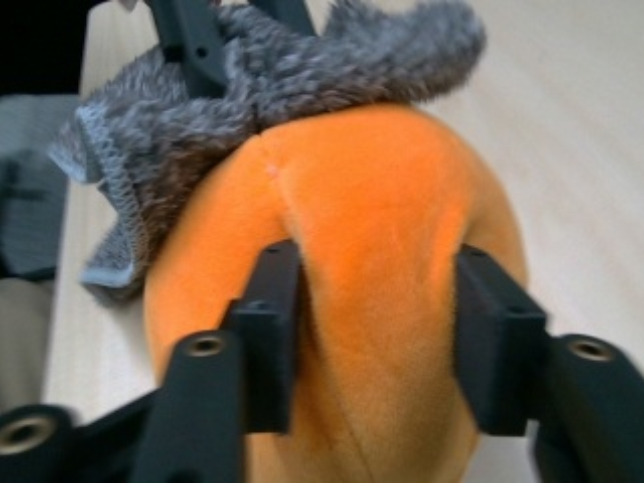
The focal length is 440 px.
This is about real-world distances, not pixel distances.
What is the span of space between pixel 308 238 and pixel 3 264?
19.21 inches

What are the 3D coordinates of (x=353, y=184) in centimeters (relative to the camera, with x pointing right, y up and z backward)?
(0.8, 1.4, -10.5)

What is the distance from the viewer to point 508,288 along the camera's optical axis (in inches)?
3.02

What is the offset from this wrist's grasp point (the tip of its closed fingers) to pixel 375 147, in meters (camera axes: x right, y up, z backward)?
(0.004, 0.031, -0.004)

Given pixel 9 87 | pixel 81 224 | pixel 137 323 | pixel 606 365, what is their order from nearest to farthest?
1. pixel 606 365
2. pixel 137 323
3. pixel 81 224
4. pixel 9 87

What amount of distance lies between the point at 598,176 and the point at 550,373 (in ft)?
0.752

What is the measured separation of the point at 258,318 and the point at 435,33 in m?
0.102

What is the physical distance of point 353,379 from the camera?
0.267 ft

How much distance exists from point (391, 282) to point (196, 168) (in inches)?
2.85

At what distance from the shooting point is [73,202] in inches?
9.91

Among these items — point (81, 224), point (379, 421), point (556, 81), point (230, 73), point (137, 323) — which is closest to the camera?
point (379, 421)

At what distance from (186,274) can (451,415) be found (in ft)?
0.224

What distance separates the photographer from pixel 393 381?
83mm

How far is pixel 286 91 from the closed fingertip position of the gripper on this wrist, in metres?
0.052

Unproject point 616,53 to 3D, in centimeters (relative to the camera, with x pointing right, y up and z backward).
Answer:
(22.6, 14.5, -33.0)

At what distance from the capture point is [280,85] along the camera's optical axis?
0.120 metres

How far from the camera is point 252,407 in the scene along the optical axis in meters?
0.072

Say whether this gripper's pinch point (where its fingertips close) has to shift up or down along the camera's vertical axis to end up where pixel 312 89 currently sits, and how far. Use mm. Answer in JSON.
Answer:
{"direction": "up", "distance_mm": 48}

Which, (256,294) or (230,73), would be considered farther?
(230,73)

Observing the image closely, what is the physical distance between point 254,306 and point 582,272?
0.193 m

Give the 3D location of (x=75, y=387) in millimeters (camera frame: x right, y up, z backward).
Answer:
(-103, -61, -183)

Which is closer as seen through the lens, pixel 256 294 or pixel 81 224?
pixel 256 294

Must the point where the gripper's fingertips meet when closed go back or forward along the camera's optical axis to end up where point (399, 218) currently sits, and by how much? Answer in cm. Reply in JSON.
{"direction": "back", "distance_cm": 2.1}

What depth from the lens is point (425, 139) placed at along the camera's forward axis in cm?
11.3

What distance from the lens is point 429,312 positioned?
0.284 ft

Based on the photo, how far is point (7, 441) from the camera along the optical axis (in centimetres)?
5.2

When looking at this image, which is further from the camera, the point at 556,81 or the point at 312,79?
the point at 556,81
